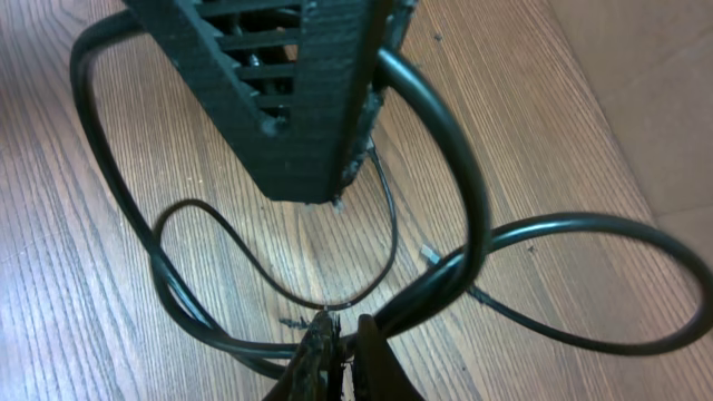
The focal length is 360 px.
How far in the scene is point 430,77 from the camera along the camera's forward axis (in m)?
0.411

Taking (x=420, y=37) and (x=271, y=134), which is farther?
(x=420, y=37)

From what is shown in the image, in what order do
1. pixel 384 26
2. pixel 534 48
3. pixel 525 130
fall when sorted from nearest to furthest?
1. pixel 384 26
2. pixel 525 130
3. pixel 534 48

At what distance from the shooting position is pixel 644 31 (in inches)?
14.38

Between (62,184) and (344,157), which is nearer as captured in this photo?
(344,157)

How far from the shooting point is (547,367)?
34.4 centimetres

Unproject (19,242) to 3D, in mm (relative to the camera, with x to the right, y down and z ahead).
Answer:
(-300, 39, 321)

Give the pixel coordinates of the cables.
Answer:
(478, 206)

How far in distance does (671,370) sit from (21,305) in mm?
609

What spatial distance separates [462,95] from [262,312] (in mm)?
314

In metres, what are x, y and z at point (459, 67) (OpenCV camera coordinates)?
(0.123, -0.153, 0.420)

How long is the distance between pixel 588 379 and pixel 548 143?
0.245 metres

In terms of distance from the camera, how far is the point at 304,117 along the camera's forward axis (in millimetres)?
56

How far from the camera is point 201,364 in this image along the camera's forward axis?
31.2 cm

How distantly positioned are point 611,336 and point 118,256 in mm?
481

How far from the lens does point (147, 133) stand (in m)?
0.359

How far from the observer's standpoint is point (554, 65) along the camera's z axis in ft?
1.430

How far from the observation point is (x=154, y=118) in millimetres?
364
